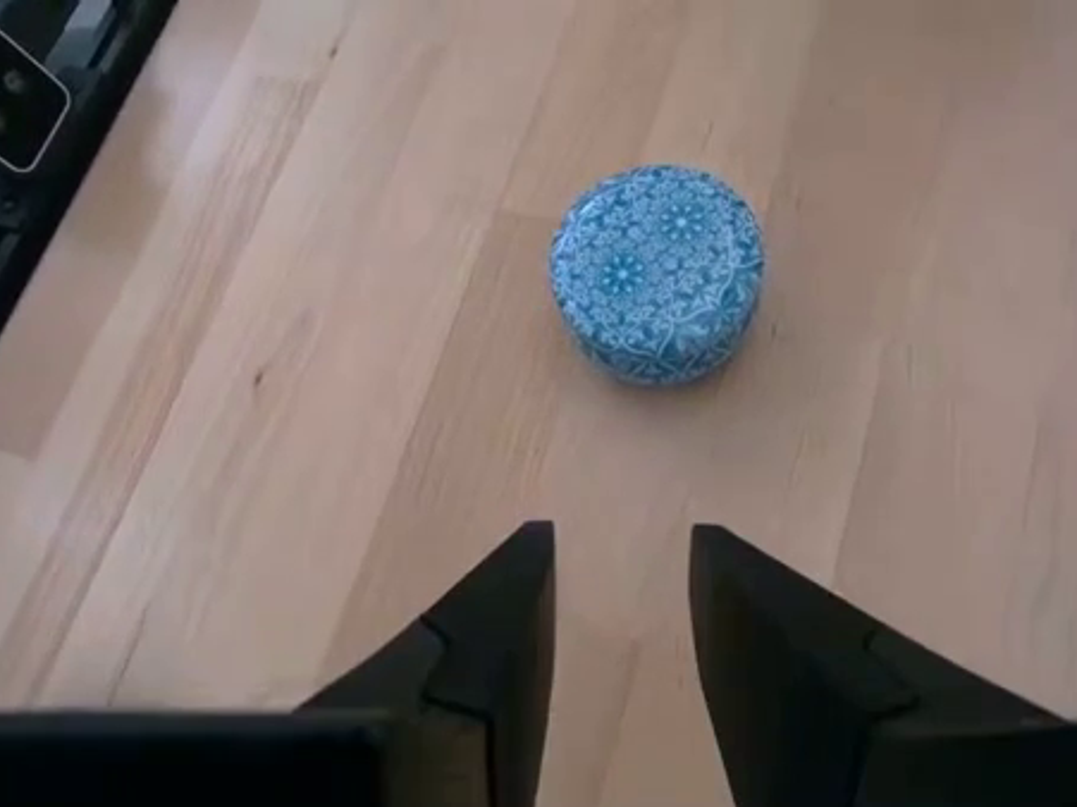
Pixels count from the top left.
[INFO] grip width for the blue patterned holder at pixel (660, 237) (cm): 5.9
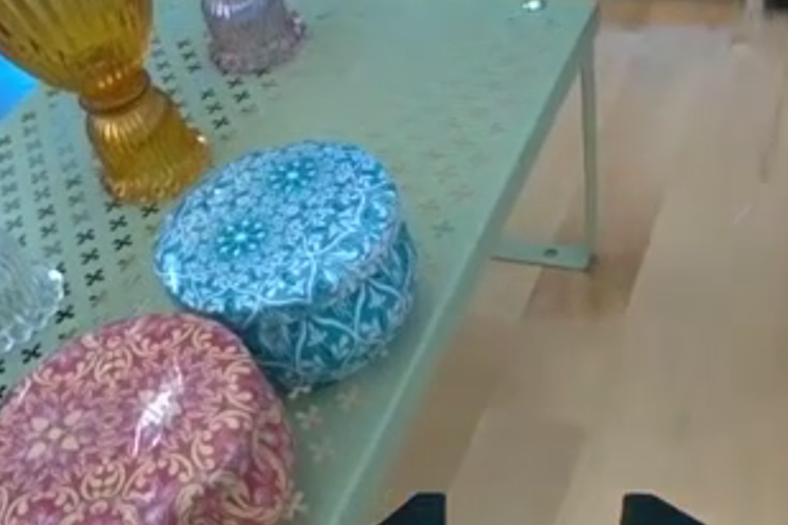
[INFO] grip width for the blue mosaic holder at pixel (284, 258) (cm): 6.3
